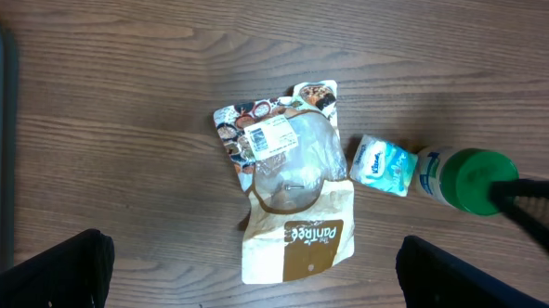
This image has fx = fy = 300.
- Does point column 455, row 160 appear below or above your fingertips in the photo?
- Above.
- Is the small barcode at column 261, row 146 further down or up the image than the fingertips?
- Up.
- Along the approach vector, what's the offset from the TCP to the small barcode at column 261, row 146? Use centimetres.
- 21.0 cm.
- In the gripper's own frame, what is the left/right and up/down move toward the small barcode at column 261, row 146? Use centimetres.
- Right 0.9 cm, then down 7.1 cm.
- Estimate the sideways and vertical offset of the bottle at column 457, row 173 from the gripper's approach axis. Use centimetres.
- Right 20.1 cm, then down 8.5 cm.
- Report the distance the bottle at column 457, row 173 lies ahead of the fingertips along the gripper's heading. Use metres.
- 0.180 m.
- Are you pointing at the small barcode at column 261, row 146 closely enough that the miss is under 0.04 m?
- No.
